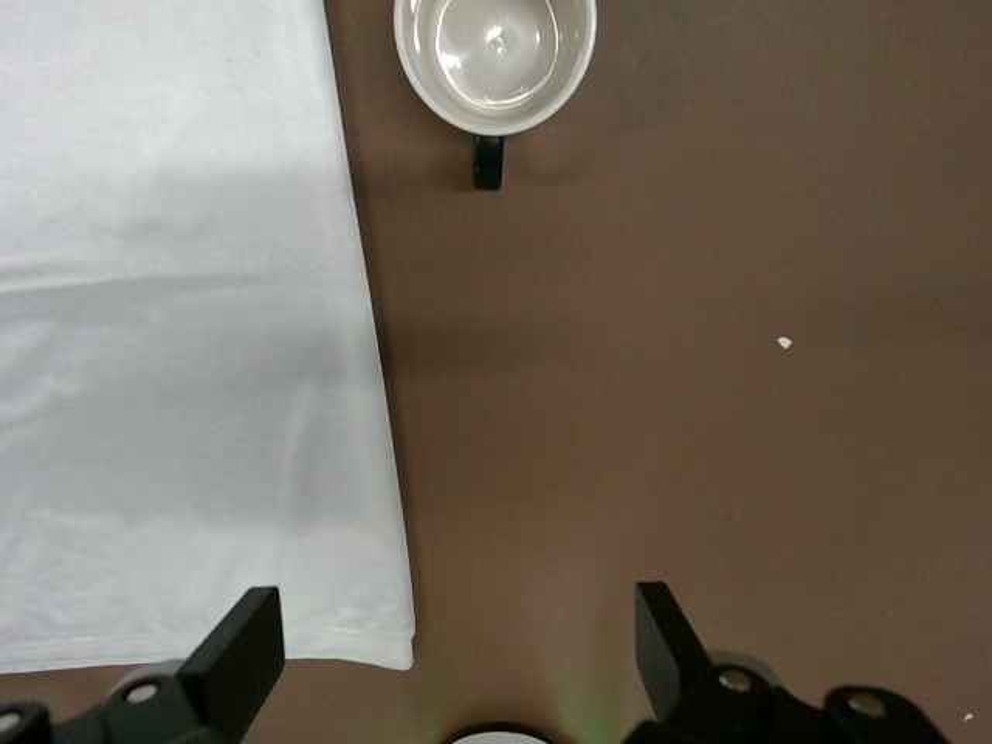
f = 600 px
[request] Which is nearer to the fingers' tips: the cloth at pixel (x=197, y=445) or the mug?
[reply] The mug
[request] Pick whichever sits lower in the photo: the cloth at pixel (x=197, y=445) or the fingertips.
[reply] The fingertips
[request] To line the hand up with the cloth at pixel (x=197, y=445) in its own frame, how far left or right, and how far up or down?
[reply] 22.6 cm to the left, 3.3 cm down
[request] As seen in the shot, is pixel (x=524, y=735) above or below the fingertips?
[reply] Below
